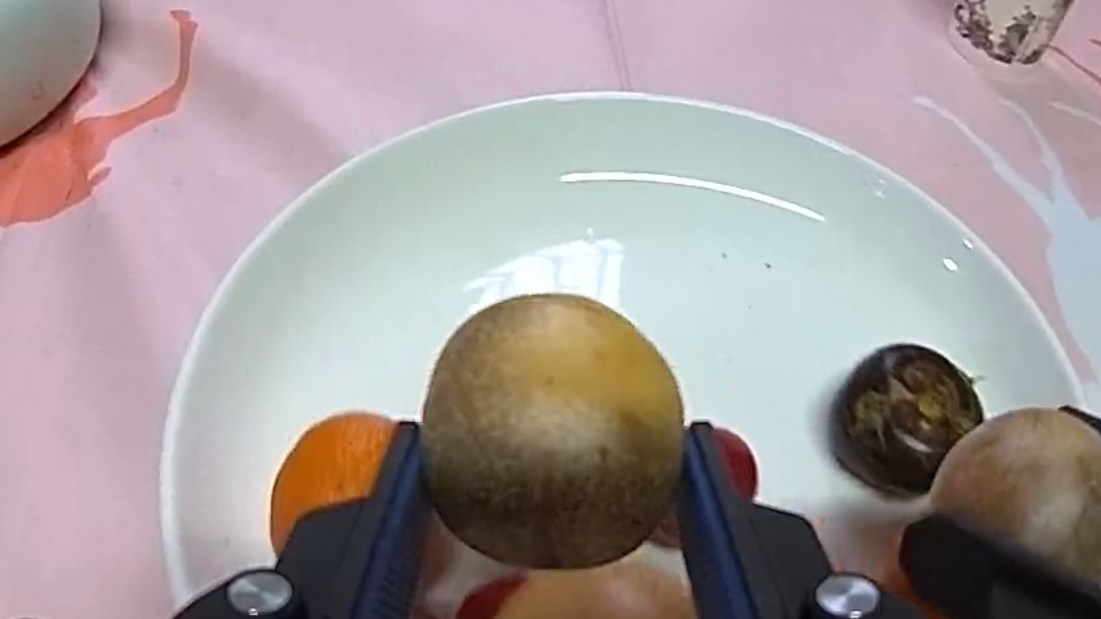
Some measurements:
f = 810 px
<question>If the white oval plate seen at column 751, row 245 swapped spots with whatever lies at the centre of the frame, would the centre item head left or right?
1: left
2: right</question>
<answer>2</answer>
<question>Tapping the white oval plate seen at column 751, row 245 on its left edge sends it which way, away from the centre or toward the centre of the image?
1: toward the centre
2: away from the centre</question>
<answer>2</answer>
